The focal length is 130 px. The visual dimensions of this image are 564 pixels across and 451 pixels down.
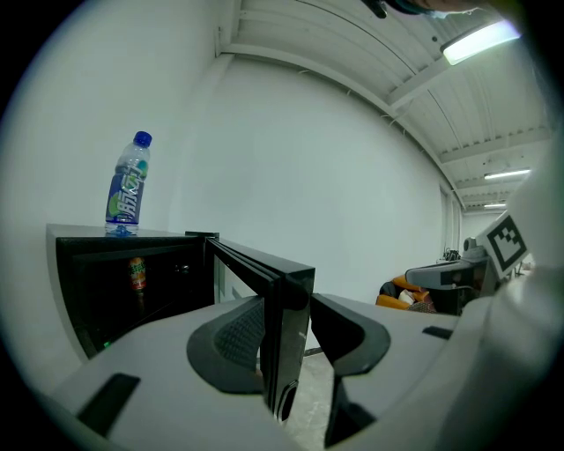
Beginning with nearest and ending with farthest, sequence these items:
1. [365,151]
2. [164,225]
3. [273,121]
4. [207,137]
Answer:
[164,225]
[207,137]
[273,121]
[365,151]

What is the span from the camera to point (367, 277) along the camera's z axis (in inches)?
40.42

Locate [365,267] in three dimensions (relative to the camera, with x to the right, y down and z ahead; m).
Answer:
(0.691, 0.349, 1.019)

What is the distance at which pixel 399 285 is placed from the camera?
3.413 ft

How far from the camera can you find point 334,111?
38.33 inches

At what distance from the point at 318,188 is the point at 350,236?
1.466ft

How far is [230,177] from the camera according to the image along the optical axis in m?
0.735

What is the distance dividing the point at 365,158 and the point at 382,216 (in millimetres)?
559

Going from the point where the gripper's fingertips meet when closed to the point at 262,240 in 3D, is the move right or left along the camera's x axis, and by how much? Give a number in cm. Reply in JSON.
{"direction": "left", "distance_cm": 14.5}

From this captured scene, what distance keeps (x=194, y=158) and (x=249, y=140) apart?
1.218 ft

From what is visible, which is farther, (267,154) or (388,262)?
(388,262)

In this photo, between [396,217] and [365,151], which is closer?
[365,151]

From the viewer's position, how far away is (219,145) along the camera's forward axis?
71.3 centimetres

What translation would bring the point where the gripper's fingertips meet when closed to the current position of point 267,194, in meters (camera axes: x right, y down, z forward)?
(-0.116, -0.255, 0.688)

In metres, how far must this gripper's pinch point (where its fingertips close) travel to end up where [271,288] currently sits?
0.021

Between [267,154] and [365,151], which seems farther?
[365,151]

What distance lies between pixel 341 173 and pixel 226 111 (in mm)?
970

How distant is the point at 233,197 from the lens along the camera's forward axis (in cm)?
74.2

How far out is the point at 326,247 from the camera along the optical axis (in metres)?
0.907

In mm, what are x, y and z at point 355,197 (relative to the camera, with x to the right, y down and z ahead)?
(572, -237, 991)

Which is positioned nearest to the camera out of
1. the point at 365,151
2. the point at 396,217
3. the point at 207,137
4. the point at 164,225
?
the point at 164,225

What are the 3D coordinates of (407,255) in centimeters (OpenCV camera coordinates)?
(146.7, 33.7, 123.9)

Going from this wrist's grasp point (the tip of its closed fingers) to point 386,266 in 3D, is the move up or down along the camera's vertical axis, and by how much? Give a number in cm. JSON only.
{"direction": "down", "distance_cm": 34.2}

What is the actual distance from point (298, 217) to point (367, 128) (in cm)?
130.1

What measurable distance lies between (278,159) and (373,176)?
89.7 centimetres

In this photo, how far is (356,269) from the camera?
989 millimetres

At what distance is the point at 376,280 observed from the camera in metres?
1.067
